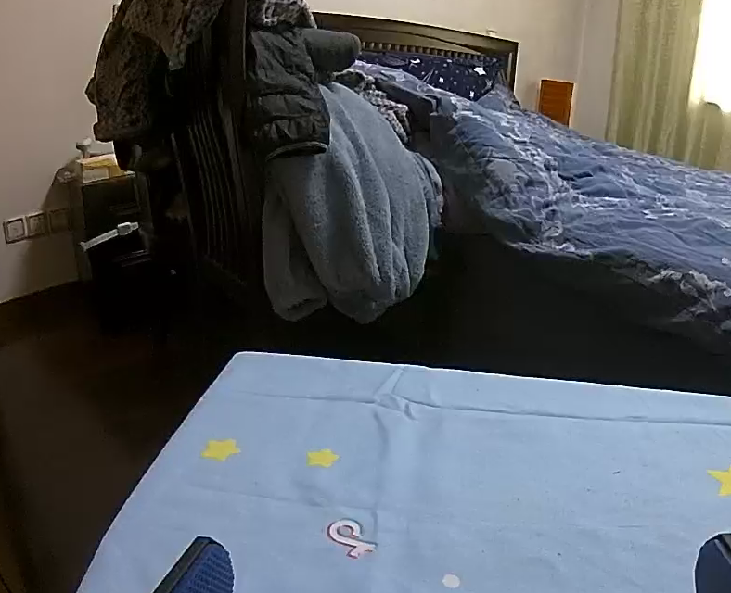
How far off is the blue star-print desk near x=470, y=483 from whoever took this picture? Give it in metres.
I'd estimate 0.373 metres.
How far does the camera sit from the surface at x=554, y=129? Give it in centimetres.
About 258.4 centimetres from the camera.
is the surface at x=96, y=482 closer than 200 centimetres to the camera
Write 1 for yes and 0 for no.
1
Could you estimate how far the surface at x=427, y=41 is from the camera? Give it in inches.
Close to 104.6 inches.
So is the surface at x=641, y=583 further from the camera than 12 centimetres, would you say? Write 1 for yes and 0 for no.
1
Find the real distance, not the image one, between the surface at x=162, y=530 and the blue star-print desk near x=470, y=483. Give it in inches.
My estimate is 8.3 inches.
